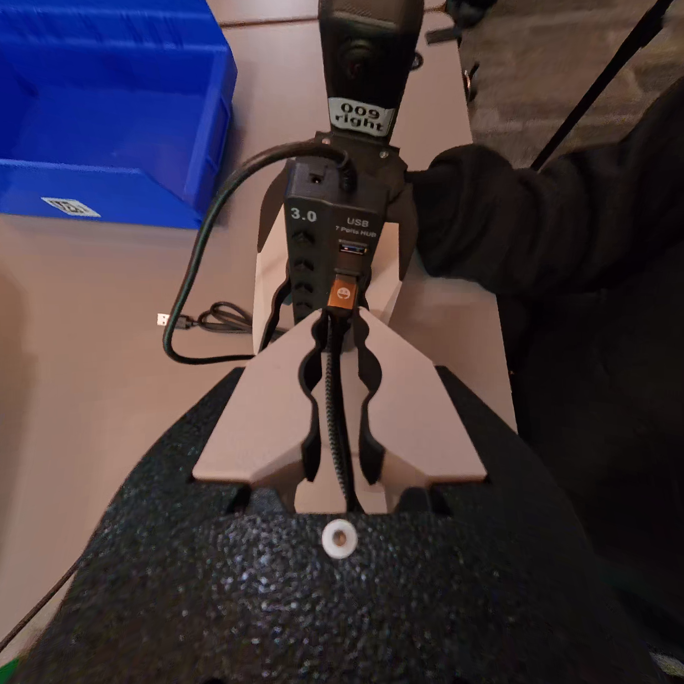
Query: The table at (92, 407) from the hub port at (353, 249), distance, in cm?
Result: 33.2
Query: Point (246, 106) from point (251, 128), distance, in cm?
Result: 3.4
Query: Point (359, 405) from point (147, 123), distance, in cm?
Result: 43.8
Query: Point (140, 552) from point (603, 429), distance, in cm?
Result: 29.6
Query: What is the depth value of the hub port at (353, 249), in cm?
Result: 14.0
